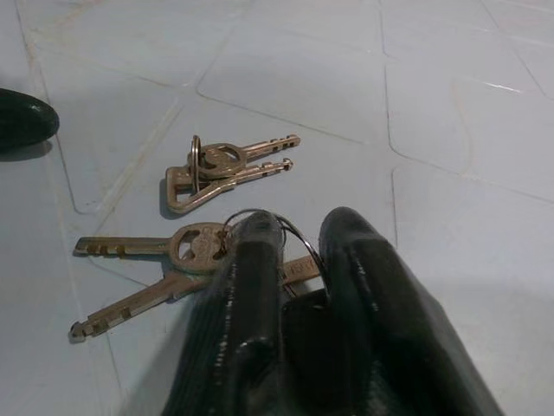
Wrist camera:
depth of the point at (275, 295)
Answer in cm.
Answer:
Somewhere near 6.6 centimeters.
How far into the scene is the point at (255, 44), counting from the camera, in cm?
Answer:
It's roughly 22.0 centimeters from the lens.
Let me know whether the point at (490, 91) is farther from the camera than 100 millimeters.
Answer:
Yes.
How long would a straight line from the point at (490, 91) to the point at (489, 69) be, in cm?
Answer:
They're about 3.4 centimeters apart.
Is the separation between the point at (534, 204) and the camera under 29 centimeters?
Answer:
Yes.
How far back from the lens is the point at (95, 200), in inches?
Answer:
About 5.1 inches.
